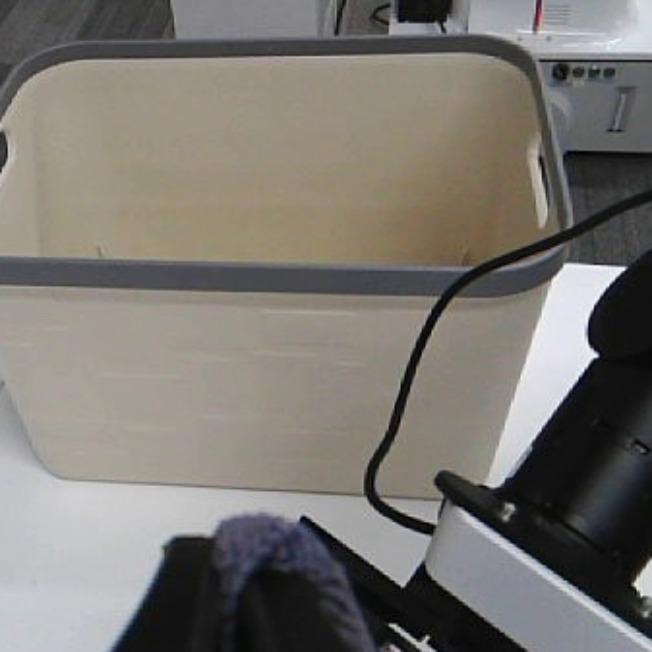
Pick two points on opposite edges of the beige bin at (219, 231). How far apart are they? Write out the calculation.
Physical size: about 30.5 cm
Opposite edges: (247, 42), (255, 487)
Size in pixels = sqrt((255 - 247)^2 + (487 - 42)^2) = 445 px
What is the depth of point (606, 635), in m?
0.33
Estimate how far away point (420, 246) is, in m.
0.74
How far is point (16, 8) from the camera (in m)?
2.81
